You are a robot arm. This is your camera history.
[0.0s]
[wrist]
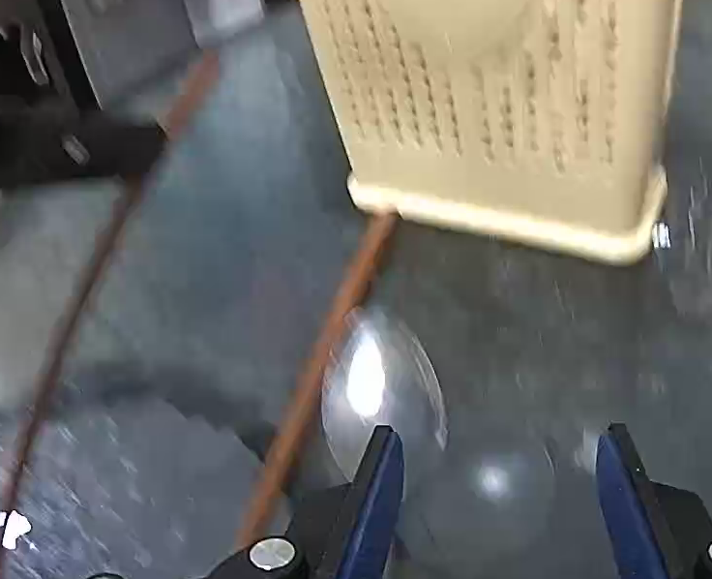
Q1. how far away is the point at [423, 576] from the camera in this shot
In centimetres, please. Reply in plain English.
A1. That's 15.1 centimeters.

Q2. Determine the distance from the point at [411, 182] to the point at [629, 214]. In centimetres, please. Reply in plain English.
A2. Around 9.2 centimeters, point to point.

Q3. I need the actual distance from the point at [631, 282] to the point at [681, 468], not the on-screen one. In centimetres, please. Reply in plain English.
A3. My estimate is 7.8 centimeters.

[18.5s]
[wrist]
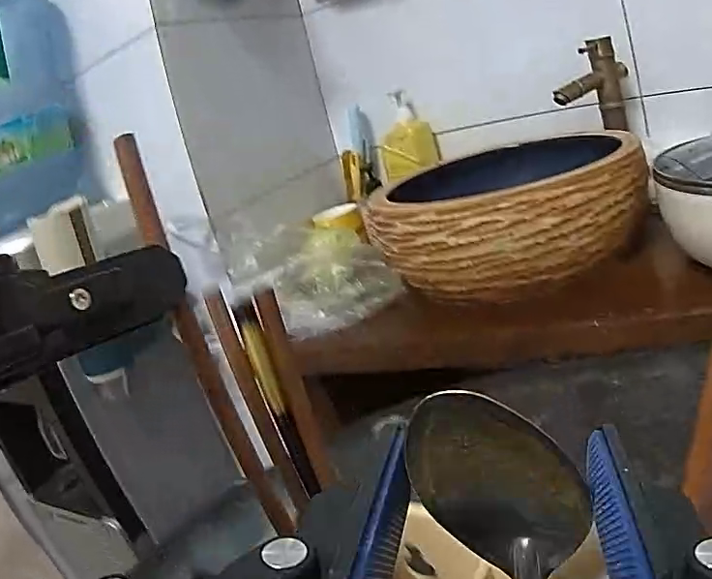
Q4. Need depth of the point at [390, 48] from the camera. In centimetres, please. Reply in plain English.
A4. Approximately 105.1 centimeters.

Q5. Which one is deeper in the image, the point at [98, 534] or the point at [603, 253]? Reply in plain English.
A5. I'd go with the point at [98, 534].

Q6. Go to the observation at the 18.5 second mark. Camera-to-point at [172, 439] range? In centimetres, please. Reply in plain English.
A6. The camera is 95.2 centimeters from the point at [172, 439].

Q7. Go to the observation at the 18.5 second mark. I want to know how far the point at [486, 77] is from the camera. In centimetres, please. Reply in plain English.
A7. Depth: 99.5 centimeters.

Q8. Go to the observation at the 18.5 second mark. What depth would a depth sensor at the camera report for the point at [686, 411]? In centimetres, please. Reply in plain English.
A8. The camera is 41.6 centimeters from the point at [686, 411].

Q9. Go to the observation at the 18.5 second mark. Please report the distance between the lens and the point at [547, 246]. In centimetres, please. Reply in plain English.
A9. 64.4 centimeters.

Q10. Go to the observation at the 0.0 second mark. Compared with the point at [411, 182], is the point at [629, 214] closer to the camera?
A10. yes

